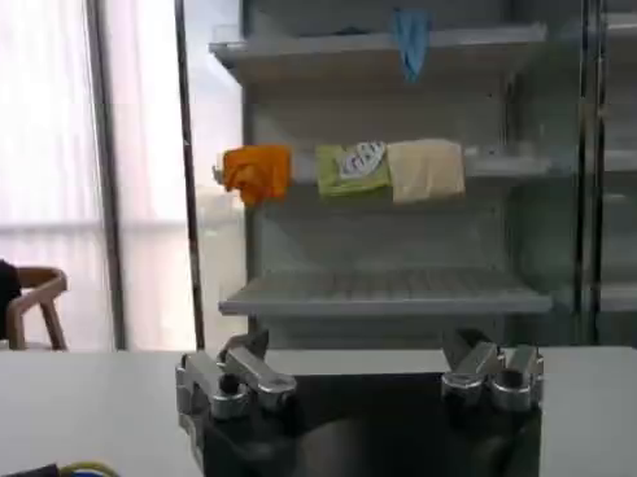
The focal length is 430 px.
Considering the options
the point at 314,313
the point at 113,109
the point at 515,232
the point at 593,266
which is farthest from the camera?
the point at 113,109

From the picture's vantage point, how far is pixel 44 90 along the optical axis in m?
1.936

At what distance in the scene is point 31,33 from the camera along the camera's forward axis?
1919 mm

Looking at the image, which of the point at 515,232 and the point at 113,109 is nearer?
the point at 515,232

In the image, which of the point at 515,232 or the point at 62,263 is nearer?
the point at 515,232

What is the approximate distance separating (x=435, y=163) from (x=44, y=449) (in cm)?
97.4

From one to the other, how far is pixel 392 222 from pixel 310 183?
1.461 feet

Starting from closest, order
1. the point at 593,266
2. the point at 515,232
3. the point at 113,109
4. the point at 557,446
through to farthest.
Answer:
the point at 557,446 < the point at 593,266 < the point at 515,232 < the point at 113,109

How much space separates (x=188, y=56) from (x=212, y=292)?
2.009 ft

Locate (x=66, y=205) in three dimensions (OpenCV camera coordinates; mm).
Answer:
(-1115, -146, 1975)

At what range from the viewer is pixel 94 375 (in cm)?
58.9

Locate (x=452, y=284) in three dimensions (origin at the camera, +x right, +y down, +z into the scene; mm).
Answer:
(407, 140, 1280)

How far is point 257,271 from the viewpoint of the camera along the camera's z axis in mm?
1591

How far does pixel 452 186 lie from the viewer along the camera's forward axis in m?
1.099

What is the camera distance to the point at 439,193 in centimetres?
110.9

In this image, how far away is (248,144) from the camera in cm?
157.2

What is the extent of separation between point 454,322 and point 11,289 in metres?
1.730

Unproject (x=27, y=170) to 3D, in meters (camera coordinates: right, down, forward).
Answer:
(-1.290, -0.302, 1.989)

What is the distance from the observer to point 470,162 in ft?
3.624

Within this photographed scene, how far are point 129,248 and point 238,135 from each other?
31.52 inches

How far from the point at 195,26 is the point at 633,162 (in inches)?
46.98

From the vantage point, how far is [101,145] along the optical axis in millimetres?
1900

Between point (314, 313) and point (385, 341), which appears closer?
point (314, 313)
